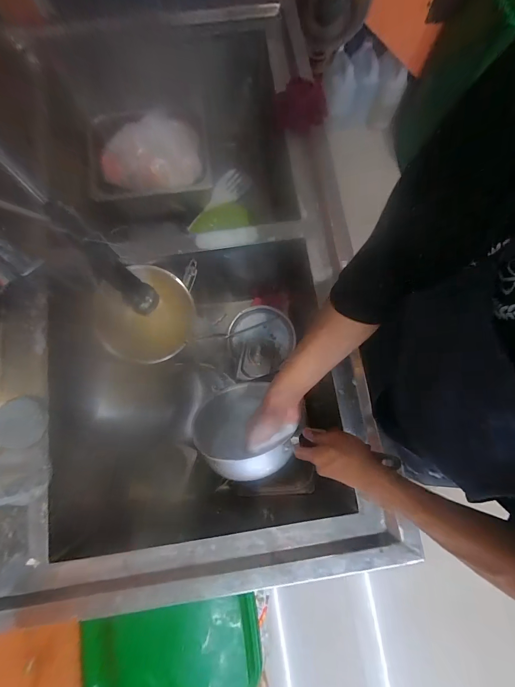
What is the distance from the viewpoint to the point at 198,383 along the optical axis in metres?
0.688

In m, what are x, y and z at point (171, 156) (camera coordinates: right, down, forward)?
(-0.223, -0.486, 0.796)

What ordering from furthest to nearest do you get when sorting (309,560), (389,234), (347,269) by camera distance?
1. (309,560)
2. (347,269)
3. (389,234)

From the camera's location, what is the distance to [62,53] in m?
0.698

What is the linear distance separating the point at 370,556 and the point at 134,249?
2.199 feet

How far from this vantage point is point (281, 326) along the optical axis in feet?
2.782

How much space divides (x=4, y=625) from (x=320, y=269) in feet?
2.518

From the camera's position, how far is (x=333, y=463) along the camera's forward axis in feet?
1.368

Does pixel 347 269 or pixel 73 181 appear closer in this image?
pixel 347 269

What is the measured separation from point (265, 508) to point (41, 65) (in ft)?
3.554

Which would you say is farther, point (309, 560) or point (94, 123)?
point (94, 123)

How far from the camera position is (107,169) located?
0.819 m

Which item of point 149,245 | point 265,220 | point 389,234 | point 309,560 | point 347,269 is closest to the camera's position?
point 389,234

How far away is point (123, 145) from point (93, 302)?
0.501 metres

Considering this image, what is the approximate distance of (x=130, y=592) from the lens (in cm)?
46.5

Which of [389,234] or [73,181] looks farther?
[73,181]

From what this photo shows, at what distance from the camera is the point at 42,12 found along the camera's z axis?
63.3 centimetres

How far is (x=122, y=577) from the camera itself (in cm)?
48.2

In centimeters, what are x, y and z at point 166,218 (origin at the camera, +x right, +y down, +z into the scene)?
(-27.8, -38.1, 93.8)

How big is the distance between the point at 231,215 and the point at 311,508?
0.845m

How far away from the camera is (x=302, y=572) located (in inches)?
18.62

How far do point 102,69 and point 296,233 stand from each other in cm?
65.1

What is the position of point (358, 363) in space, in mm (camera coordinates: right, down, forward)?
(182, 35, 549)
